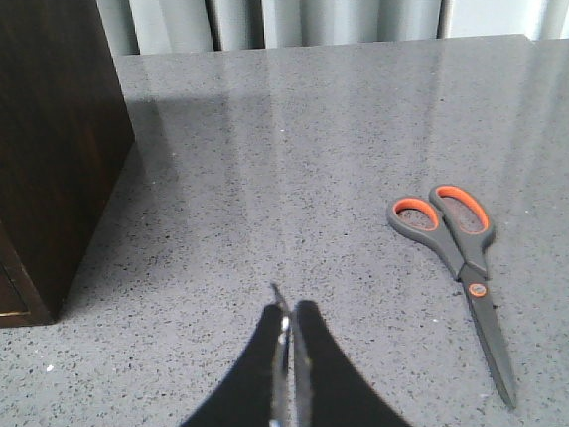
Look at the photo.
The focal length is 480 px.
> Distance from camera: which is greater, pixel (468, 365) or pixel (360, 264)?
I think pixel (360, 264).
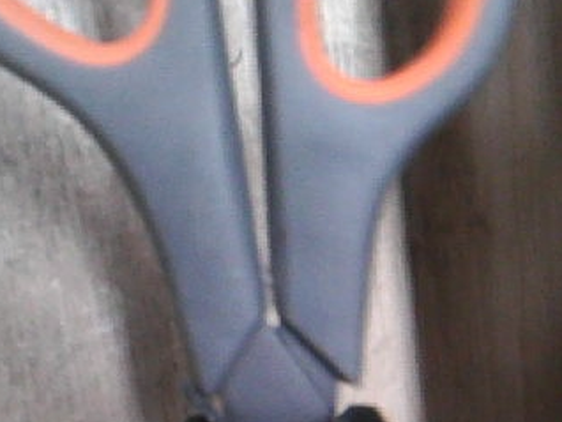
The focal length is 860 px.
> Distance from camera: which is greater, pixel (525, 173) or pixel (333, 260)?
I think pixel (525, 173).
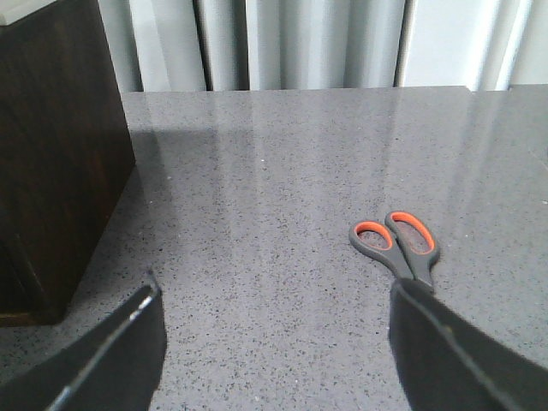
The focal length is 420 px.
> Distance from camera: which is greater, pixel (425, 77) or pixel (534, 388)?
I think pixel (425, 77).
